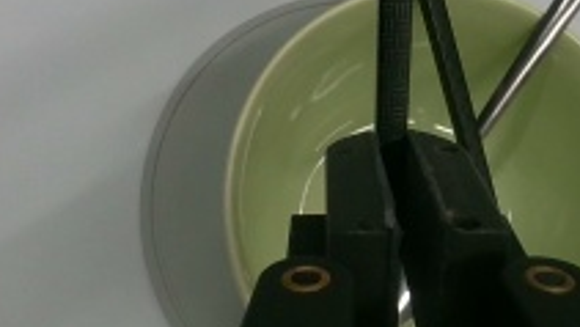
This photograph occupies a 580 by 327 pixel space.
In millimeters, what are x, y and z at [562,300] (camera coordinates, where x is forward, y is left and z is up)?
(67, -31, -16)

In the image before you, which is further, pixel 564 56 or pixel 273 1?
pixel 273 1

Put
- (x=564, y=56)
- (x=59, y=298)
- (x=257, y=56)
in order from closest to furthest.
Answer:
(x=564, y=56)
(x=59, y=298)
(x=257, y=56)

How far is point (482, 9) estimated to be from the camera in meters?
0.166

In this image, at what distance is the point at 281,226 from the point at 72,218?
0.234 feet

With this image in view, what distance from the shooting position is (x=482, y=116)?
0.572 ft

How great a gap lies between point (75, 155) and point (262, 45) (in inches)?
3.02

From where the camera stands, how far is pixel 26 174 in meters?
0.209

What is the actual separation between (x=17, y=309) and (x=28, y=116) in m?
0.064

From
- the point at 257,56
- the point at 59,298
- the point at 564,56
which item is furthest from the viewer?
the point at 257,56

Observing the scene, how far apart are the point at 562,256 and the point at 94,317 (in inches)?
6.04

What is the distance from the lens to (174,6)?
0.226 m

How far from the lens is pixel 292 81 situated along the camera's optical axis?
0.165m

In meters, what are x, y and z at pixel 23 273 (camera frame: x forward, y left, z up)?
(0.203, 0.086, -0.036)

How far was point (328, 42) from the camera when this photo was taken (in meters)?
0.164

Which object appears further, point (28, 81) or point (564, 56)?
point (28, 81)

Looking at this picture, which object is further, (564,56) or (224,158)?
(224,158)

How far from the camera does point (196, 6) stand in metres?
0.227

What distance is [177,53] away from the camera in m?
0.222

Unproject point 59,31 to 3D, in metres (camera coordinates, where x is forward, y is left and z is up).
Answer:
(0.220, 0.082, 0.048)

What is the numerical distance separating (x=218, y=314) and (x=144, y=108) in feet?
0.252

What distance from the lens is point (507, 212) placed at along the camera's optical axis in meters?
0.208

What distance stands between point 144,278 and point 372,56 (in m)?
0.106
